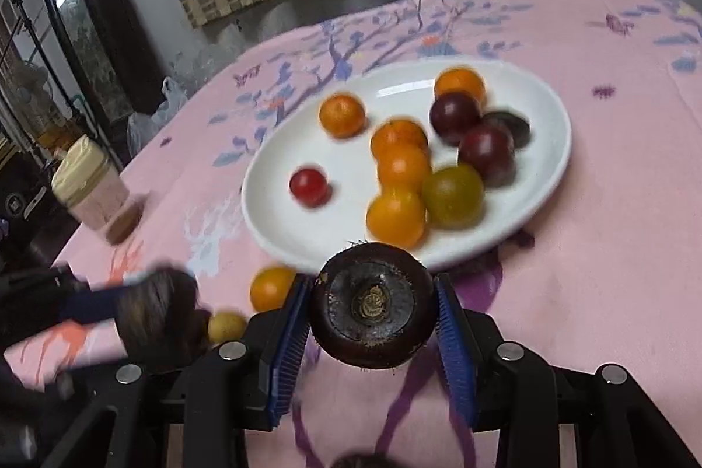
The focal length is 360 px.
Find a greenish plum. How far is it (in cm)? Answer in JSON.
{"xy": [454, 195], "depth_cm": 19.9}
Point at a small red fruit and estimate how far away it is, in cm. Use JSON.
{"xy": [308, 186], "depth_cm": 26.2}
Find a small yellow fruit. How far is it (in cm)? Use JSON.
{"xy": [226, 325], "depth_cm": 20.0}
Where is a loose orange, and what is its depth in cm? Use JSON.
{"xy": [271, 287], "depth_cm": 19.9}
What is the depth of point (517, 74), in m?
0.28
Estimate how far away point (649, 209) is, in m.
0.17
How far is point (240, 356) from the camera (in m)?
0.07
